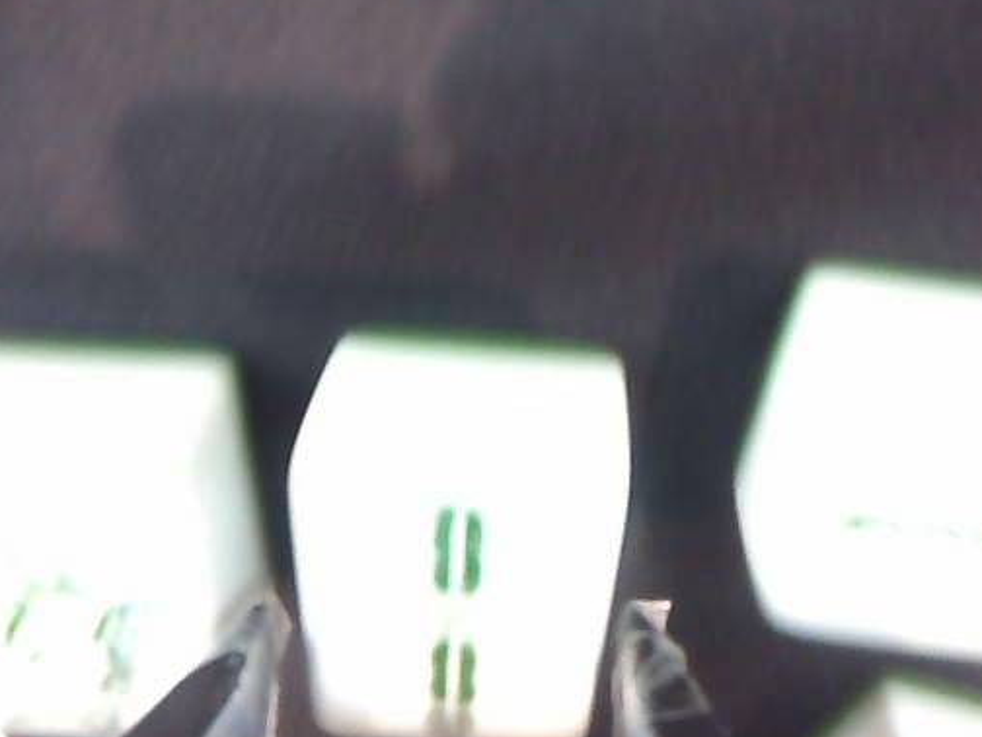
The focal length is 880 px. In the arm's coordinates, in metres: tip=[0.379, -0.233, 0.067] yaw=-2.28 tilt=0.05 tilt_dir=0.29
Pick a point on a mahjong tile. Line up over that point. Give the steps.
Mahjong tile: at (458, 535)
Where the gripper would land: (444, 634)
Offset right in the picture ≈ 0.002 m
Offset up in the picture ≈ 0.015 m
Picture right, in the arm's axes = (cos(yaw), sin(yaw)) = (cos(-2.28), sin(-2.28)) = (-0.651, -0.759)
Picture up, in the arm's axes = (-sin(yaw), cos(yaw)) = (0.759, -0.651)
Move = offset right × picture right + offset up × picture up = 0.002 × (-0.651, -0.759) + 0.015 × (0.759, -0.651) = (0.010, -0.011) m
New position = tip + move = (0.379, -0.233) + (0.010, -0.011) = (0.389, -0.244) m
Length of the move = √(0.010² + (-0.011)²) = 0.015 m
Lined up already (within 0.02 m)? 0.015 < 0.02, so yes
